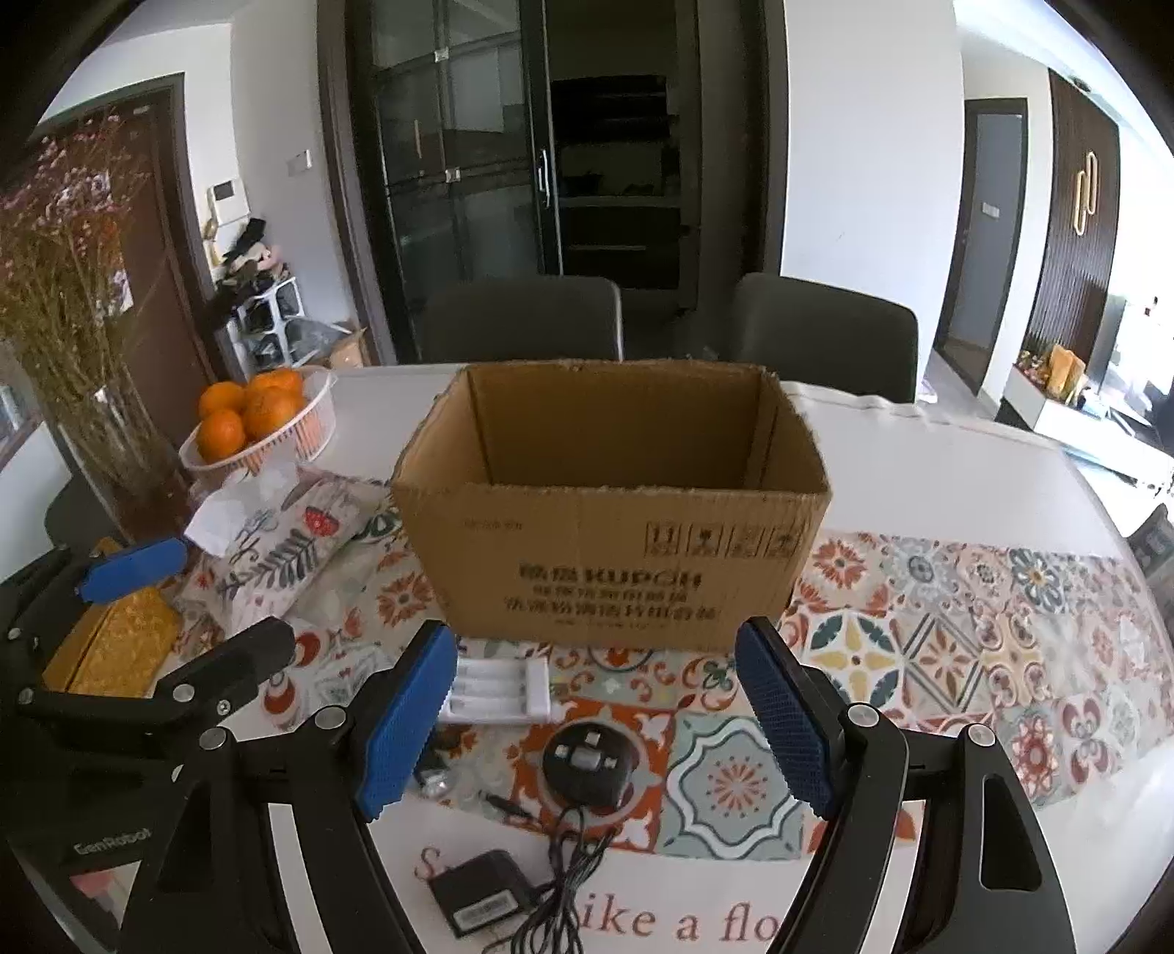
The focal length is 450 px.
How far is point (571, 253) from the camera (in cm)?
173.2
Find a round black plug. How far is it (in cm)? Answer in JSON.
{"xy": [588, 759], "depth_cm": 23.0}
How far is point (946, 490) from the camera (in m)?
0.417
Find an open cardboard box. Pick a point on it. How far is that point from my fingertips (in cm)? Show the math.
Where the fingertips would meet: pixel (597, 630), depth ≈ 12.9 cm
Open cardboard box: pixel (615, 528), depth ≈ 22.2 cm
Ahead = object depth − fingertip depth = 22.2 − 12.9 = 9.3 cm
Right of the fingertips ≈ 1.0 cm
Down from the fingertips ≈ -2.5 cm
Distance = √(ahead² + right² + down²) = √(9.3² + 1.0² + (-2.5)²) = 9.7 cm
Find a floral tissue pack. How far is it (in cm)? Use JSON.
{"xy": [285, 544], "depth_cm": 33.3}
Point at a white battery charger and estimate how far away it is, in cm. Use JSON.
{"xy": [500, 689], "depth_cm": 27.9}
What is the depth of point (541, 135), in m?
1.078
